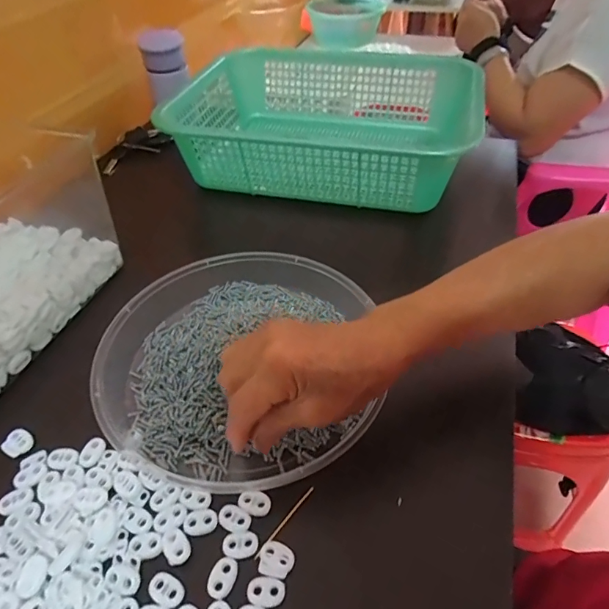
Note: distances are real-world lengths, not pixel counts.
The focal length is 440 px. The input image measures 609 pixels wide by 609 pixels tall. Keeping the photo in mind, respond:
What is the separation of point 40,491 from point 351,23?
1501 millimetres

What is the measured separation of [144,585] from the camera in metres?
0.27

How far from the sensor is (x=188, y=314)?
42.8 centimetres

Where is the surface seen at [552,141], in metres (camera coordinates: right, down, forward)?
(0.518, -0.339, 0.917)

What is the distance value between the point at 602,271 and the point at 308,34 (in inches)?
62.16

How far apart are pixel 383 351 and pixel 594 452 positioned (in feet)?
1.99

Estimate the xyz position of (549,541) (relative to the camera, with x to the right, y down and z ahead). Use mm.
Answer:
(469, 454, 842)

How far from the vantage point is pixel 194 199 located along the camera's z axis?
0.59 m

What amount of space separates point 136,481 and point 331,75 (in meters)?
0.63

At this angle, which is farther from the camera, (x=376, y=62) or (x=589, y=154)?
(x=589, y=154)

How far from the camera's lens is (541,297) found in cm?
29.5

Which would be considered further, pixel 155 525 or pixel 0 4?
pixel 0 4

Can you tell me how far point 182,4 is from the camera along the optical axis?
129.4 cm

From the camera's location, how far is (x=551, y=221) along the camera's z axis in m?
0.96

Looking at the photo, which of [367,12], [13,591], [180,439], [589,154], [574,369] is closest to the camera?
[13,591]

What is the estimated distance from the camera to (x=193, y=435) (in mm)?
334

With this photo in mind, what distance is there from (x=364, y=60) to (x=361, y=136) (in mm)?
107

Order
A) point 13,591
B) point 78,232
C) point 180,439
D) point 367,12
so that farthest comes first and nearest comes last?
1. point 367,12
2. point 78,232
3. point 180,439
4. point 13,591

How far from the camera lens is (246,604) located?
10.31 inches

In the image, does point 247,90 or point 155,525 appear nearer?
point 155,525

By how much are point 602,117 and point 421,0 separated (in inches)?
32.37

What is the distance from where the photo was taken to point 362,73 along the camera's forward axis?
670 mm

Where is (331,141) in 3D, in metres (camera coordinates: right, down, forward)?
(0.028, -0.171, 0.463)
